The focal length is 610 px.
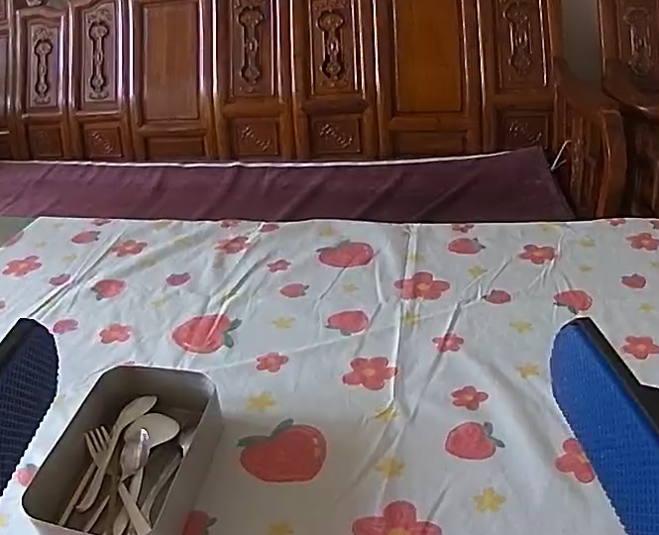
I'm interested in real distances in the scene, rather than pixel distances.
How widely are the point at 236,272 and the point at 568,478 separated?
20.87 inches

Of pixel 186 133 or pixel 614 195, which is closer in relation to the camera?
pixel 614 195

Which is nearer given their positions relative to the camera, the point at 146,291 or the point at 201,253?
the point at 146,291

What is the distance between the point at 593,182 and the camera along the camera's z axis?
1.058m

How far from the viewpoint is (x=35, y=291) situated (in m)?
0.829

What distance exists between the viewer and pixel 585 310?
69.9cm

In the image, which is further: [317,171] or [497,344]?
[317,171]

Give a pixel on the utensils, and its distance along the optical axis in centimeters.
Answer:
(130,466), 51.5 centimeters

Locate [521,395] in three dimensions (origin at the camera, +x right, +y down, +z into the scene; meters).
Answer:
(0.193, 0.135, 0.591)

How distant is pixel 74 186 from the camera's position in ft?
4.951

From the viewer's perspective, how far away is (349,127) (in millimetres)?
1545

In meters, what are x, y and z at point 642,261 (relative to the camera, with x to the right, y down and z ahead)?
(0.436, 0.006, 0.777)

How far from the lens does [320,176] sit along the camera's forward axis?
4.734 ft

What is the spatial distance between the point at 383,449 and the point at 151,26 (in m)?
1.440

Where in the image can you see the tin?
(70,525)

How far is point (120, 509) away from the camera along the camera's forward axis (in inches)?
19.20

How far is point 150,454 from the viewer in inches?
21.50

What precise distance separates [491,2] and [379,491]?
1.270m

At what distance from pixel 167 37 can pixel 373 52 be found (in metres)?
0.583
